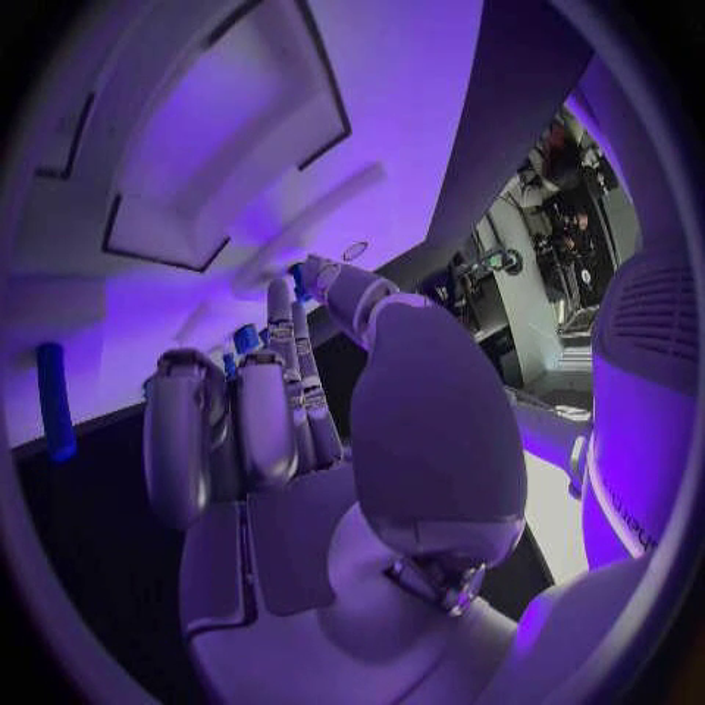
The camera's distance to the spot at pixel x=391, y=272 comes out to 0.295m.
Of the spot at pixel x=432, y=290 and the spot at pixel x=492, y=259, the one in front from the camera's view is the spot at pixel x=432, y=290.
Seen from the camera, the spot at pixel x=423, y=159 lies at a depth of 0.092m.
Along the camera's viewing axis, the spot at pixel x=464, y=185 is 0.139m out.
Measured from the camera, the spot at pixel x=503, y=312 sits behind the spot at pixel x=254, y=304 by 1.075m.
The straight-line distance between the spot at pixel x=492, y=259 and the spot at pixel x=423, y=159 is 1.469m.
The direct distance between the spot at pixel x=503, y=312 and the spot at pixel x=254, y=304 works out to 1.680m.
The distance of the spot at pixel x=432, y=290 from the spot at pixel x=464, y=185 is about 0.502m.
